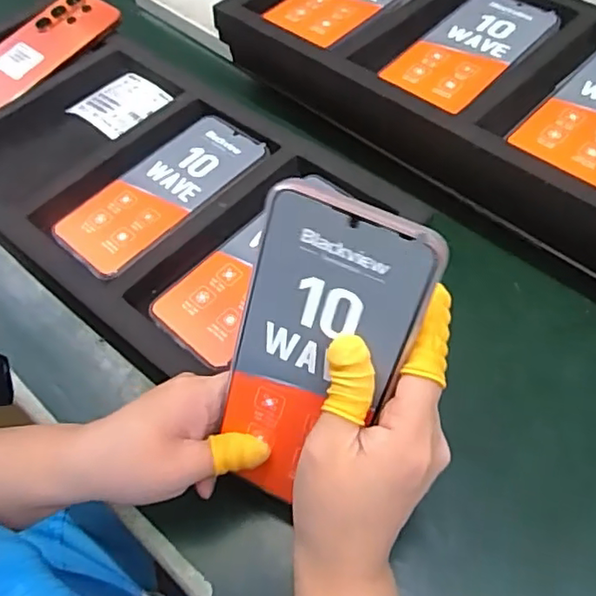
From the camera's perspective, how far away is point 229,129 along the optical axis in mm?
504

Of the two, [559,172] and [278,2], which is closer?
[559,172]

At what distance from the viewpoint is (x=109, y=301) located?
0.41m

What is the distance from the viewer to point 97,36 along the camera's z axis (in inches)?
22.83

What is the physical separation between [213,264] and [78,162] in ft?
0.55

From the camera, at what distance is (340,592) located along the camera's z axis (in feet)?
0.84

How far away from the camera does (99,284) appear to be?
0.42 meters

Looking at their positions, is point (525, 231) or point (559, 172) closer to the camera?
point (559, 172)

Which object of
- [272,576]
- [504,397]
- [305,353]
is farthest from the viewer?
[504,397]

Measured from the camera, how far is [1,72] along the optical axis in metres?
0.57

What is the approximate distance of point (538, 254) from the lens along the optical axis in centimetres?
44.0

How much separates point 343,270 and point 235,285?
0.577 ft

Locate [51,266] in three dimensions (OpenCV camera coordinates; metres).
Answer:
(-0.177, -0.023, 0.426)

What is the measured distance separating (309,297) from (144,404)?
0.366 feet

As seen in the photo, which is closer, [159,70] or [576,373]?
[576,373]

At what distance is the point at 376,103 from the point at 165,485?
1.004ft

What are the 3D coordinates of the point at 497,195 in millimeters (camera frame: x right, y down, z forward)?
(143, -74, 426)

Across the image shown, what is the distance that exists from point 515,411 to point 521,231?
139 mm

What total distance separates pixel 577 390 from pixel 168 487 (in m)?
0.26

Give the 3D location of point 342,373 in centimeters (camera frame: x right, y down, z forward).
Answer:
(2.0, 3.3, 26.1)

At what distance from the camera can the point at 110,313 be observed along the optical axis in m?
0.40

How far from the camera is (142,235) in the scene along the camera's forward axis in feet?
1.46

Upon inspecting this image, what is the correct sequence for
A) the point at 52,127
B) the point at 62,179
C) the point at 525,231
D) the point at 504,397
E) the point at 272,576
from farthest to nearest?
the point at 52,127
the point at 62,179
the point at 525,231
the point at 504,397
the point at 272,576
